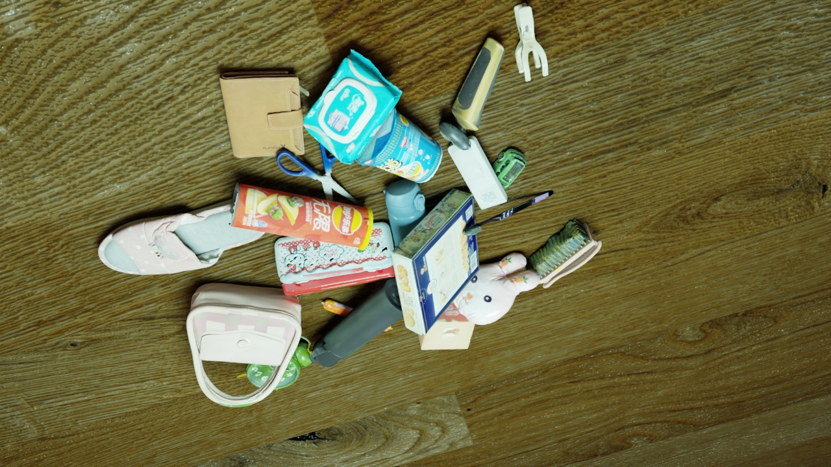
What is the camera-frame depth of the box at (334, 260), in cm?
104.3
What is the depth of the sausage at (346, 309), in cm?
115.5
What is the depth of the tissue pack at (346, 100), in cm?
82.6
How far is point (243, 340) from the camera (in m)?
1.026
